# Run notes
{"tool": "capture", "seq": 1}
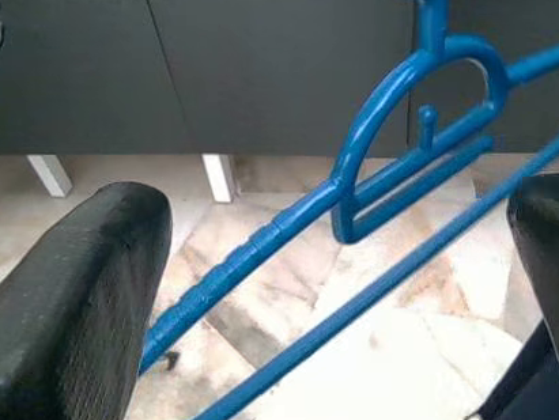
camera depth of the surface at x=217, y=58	87 cm
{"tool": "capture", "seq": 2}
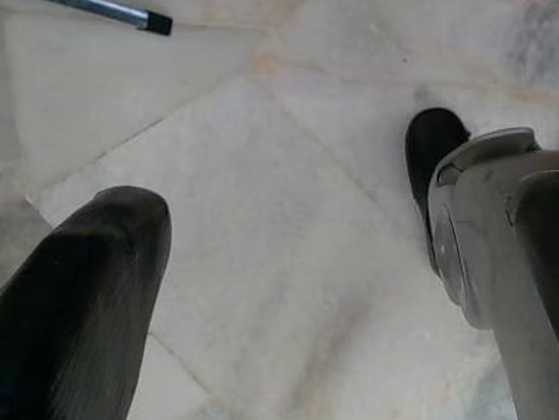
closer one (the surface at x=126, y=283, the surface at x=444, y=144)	the surface at x=126, y=283
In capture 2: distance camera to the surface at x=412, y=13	59 cm
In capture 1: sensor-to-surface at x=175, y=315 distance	17 cm
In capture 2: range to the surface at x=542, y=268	9 cm
